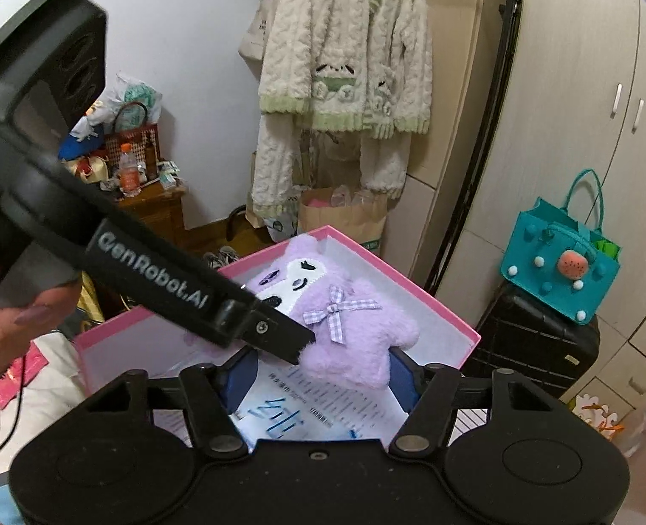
> What distance is the pink box @ (433, 301) from the camera at in mm? Reply in plain English.
Roughly 280 mm.
> Which of these is closer to the viewer: the spot at (365, 114) or the spot at (246, 125)? Reply in plain English.
The spot at (365, 114) is closest.
> Checking: how far is the pink box @ (433, 301) from the spot at (244, 150) in mm? Reply in plain English.
Close to 1362 mm.
> I'm trying to figure out if the spot at (244, 150) or the spot at (520, 184) is closer to the camera. Which? Reply in plain English.
The spot at (520, 184).
> For this image, is the spot at (288, 148) less than 400 mm away from the camera? (Y/N)
N
> How far does the spot at (260, 146) lie from the point of view of this shot in mm? Reply in plain English.
About 862 mm.
> What's the camera's distance to the spot at (286, 183) in mm? Reply in plain English.
About 935 mm from the camera.
> distance the spot at (286, 183) and the spot at (288, 148)
(in mm) Reply in plain English.
Just about 109 mm.
